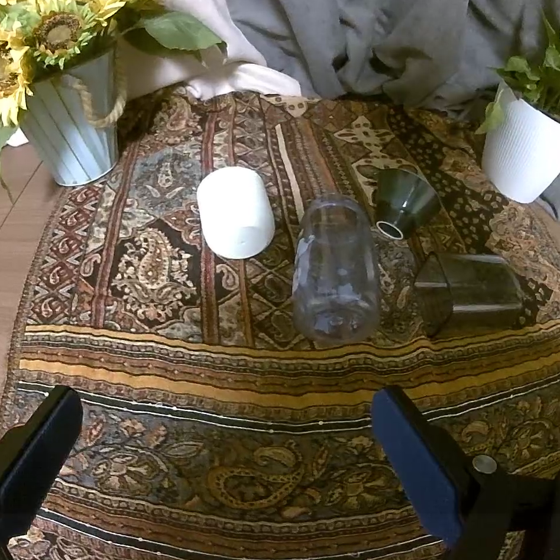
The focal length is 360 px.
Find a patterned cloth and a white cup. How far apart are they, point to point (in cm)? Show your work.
Patterned cloth: pixel (230, 417), depth: about 26.0 cm
White cup: pixel (235, 218), depth: about 30.6 cm
Gap in the image plane: about 15.6 cm
Depth gap = 30.6 - 26.0 = 4.6 cm
Distance = sqrt(gap in the image plane^2 + depth gap^2) = sqrt(15.6^2 + 4.6^2) = 16.3 cm
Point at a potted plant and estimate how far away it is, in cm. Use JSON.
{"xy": [526, 151], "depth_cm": 32.6}
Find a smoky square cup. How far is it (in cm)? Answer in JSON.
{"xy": [467, 292], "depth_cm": 25.1}
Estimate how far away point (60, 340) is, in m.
0.303
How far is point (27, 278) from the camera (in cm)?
34.7
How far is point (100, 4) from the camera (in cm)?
26.1
